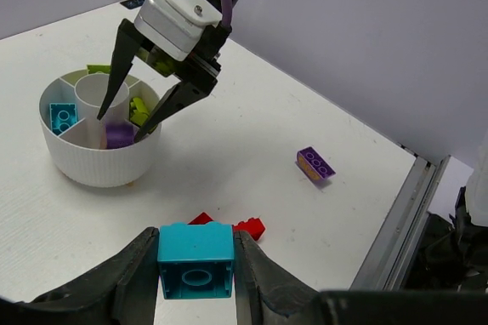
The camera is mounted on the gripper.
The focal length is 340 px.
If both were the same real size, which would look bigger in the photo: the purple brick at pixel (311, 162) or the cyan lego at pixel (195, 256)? The cyan lego.
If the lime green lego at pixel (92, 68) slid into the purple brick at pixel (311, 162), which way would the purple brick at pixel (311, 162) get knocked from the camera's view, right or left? Right.
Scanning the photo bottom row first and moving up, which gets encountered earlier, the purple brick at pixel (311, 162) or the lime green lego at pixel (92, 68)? The purple brick.
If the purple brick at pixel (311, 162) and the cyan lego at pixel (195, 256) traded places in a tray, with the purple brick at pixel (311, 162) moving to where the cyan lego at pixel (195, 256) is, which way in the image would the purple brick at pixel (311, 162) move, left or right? Left.
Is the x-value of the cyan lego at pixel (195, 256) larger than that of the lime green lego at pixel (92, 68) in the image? Yes.
